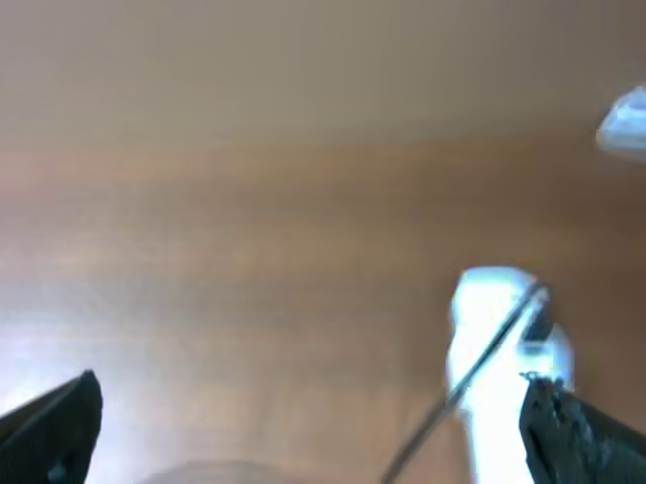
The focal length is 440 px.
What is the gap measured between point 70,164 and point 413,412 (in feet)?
1.598

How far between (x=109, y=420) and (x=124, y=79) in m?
0.338

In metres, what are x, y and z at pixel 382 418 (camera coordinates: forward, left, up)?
(0.314, -0.043, -0.127)

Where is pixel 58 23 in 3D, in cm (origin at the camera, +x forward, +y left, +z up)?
(40.9, 25.4, 21.0)

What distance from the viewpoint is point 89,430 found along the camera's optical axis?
8.9 centimetres

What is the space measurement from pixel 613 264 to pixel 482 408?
0.192m

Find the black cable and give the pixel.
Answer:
[470, 375]

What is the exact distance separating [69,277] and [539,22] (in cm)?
50.4

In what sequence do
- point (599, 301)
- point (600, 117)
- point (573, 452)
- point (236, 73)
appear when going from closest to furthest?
point (573, 452)
point (599, 301)
point (236, 73)
point (600, 117)

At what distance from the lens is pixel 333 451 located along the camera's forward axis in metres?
0.303

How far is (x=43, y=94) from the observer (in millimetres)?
472

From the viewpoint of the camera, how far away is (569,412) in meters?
0.079

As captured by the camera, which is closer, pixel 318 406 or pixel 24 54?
pixel 318 406

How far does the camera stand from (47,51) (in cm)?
43.2

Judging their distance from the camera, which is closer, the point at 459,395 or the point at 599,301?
the point at 459,395

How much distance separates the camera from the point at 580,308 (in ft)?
1.159

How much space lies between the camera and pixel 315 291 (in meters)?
0.385

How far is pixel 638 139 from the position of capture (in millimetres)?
464
